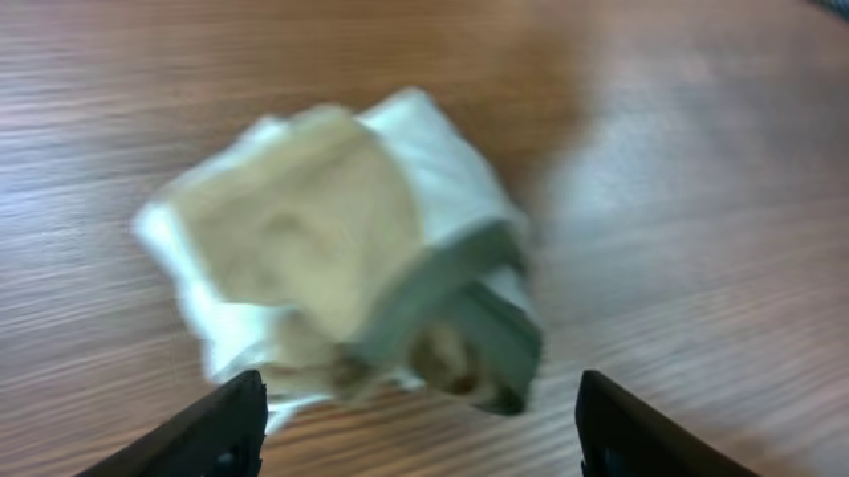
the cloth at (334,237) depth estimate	12 cm.
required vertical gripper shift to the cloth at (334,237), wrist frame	2 cm up.
